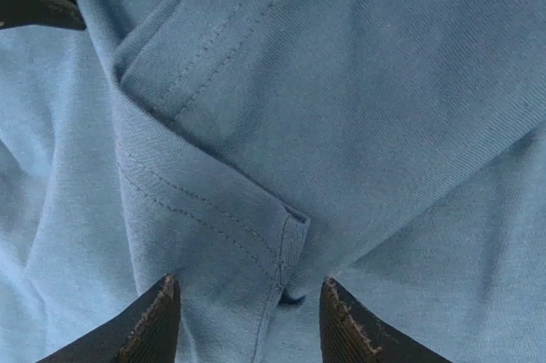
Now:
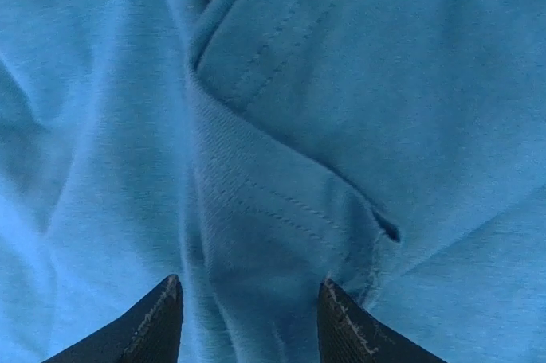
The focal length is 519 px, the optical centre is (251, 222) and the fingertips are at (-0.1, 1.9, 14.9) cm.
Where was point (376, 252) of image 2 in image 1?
[296, 265]
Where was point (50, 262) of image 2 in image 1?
[36, 291]
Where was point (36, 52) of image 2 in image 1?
[4, 109]
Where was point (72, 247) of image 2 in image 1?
[49, 278]
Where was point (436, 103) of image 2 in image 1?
[342, 119]
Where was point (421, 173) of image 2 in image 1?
[328, 184]
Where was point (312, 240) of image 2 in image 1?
[241, 251]
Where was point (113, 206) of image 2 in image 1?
[78, 240]
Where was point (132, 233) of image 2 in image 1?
[97, 263]
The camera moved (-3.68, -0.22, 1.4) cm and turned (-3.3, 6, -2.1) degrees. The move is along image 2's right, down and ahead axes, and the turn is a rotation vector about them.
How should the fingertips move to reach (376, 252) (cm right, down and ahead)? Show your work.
Match in image 1: (296, 265)
Lens distortion: small
With the camera's turn undone = (296, 265) rotated by (3.3, -6, 2.1) degrees = (240, 236)
Disparity in x = 240 - 376 = -136 px
Pixels from centre = 240 - 251 = -11 px
Depth = (focal length * move right - pixels from centre * move ahead) / disparity = (519 * (-3.68) - (-11) * 1.4) / (-136) = (-1909.92 - (-15.4)) / (-136) = -1894.52 / (-136) = 13.9 cm
Right of the camera = (x - centre x) * depth / focal length = (376 - 251) * 13.9 / 519 = 3.3 cm
Down from the camera = (y - centre y) * depth / focal length = (252 - 222) * 13.9 / 519 = 0.8 cm
From the fingertips = (right, down, depth) - fingertips = (3.3, 0.8, 13.9) - (-0.1, 1.9, 14.9) = (3.4, -1.1, -1.0) cm
Between the fingers? maybe
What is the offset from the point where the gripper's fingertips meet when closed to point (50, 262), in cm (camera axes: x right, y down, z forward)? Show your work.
Match in image 1: (36, 291)
Lens distortion: small
With the camera's turn undone = (36, 291) rotated by (3.3, -6, 2.1) degrees = (-31, 254)
Disparity in x = -31 - 50 = -81 px
Pixels from centre = -31 - 251 = -282 px
Depth = (focal length * move right - pixels from centre * move ahead) / disparity = (519 * (-3.68) - (-282) * 1.4) / (-81) = (-1909.92 - (-394.8)) / (-81) = -1515.12 / (-81) = 18.7 cm
Right of the camera = (x - centre x) * depth / focal length = (50 - 251) * 18.7 / 519 = -7.2 cm
Down from the camera = (y - centre y) * depth / focal length = (262 - 222) * 18.7 / 519 = 1.4 cm
From the fingertips = (right, down, depth) - fingertips = (-7.2, 1.4, 18.7) - (-0.1, 1.9, 14.9) = (-7.1, -0.5, 3.8) cm
Between the fingers? no
